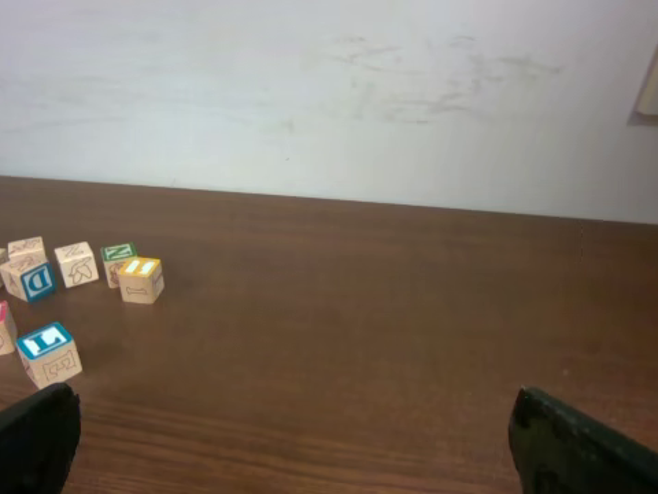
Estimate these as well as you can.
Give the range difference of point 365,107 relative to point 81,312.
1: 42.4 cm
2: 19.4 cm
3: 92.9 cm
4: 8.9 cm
2
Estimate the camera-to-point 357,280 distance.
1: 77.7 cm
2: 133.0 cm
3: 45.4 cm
3
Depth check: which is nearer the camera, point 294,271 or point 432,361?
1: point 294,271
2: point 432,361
2
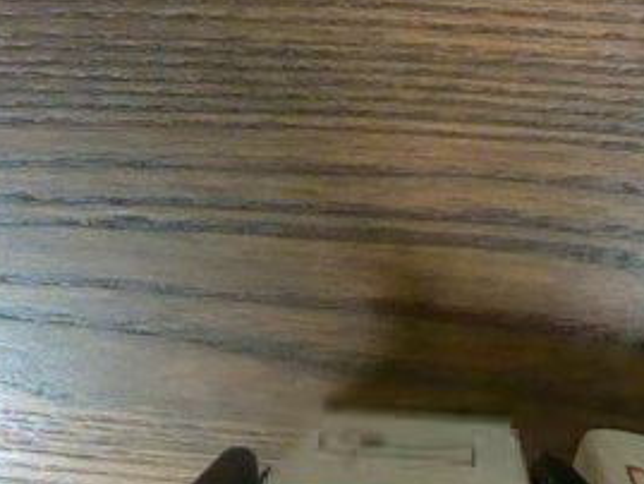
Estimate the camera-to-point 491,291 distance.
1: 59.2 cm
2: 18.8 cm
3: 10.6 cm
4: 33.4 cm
3
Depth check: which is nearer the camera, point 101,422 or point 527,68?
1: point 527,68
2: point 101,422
1
